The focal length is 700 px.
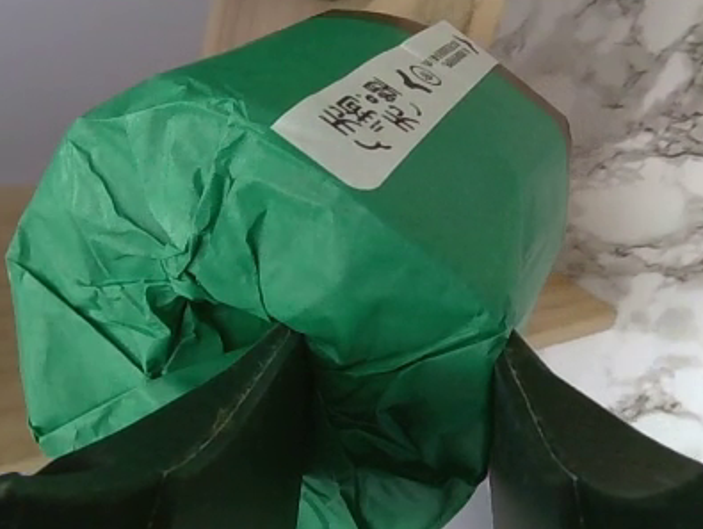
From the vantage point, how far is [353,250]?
114 mm

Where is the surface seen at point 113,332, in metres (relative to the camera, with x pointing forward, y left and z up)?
(0.153, 0.050, -0.014)

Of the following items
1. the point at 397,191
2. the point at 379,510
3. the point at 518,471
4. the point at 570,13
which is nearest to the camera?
the point at 518,471

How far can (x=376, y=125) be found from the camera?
0.125 m

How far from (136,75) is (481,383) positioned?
463 millimetres

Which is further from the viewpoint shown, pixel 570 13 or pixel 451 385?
pixel 570 13

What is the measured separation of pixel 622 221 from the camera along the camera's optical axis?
0.435 m

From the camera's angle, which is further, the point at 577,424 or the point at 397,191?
the point at 397,191

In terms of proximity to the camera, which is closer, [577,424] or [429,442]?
[577,424]

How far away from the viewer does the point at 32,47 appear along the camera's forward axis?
1.585 ft

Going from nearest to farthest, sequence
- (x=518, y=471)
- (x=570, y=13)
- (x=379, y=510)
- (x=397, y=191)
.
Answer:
(x=518, y=471)
(x=397, y=191)
(x=379, y=510)
(x=570, y=13)

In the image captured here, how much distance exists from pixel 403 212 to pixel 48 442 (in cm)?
10.5

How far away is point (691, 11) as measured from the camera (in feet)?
1.261

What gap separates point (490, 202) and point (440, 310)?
1.02 inches

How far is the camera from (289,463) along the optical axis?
11.2cm

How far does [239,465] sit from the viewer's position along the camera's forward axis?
8.5 centimetres

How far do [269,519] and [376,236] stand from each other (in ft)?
0.146

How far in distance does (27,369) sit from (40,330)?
0.012 meters

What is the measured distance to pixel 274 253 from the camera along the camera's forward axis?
121mm

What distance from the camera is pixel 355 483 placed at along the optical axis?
5.33 inches

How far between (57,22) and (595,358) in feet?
1.432

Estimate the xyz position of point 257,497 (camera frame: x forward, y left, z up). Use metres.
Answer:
(0.094, 0.012, -0.030)

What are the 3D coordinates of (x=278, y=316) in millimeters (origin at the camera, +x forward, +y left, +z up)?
(127, 13, -9)
